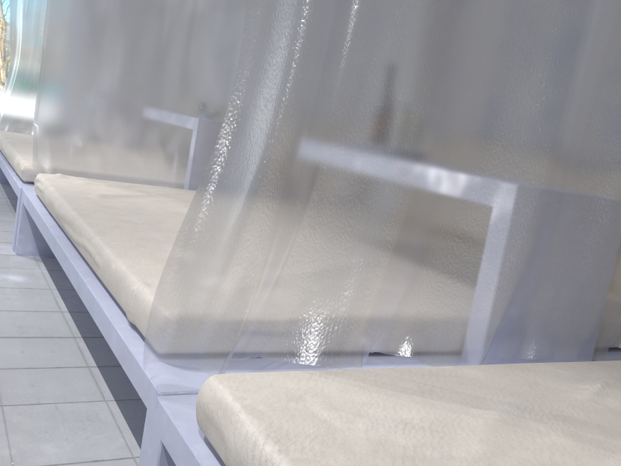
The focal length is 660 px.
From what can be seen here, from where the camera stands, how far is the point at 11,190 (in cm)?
472

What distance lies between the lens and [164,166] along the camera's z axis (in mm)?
3308

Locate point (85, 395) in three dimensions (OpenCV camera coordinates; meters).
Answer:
(-0.59, 0.43, 1.77)

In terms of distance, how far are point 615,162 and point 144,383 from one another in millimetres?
1202

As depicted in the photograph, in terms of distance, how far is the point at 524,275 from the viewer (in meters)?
1.47

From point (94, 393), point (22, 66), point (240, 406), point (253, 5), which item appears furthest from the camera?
point (22, 66)

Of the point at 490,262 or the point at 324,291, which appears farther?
the point at 490,262

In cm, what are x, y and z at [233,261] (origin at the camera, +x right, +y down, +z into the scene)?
(-13, 5, 114)

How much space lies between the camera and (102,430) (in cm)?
160

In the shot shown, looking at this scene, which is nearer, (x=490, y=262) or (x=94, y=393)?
(x=490, y=262)

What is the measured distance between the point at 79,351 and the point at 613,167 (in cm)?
160

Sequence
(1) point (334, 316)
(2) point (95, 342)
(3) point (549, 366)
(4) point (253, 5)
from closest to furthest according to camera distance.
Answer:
(4) point (253, 5) < (1) point (334, 316) < (3) point (549, 366) < (2) point (95, 342)

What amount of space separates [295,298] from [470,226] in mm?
436

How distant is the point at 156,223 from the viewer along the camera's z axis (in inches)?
86.1

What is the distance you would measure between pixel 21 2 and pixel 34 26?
7.2 inches

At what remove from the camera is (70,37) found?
2987 mm

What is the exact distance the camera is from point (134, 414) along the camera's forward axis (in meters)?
1.71

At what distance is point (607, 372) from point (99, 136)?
8.19 feet

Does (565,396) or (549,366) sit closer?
(565,396)

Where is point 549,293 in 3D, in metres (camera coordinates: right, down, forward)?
(0.58, 0.15, 1.62)

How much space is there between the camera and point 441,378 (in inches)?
46.4

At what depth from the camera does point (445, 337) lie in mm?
1439

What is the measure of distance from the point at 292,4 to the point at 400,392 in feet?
2.17
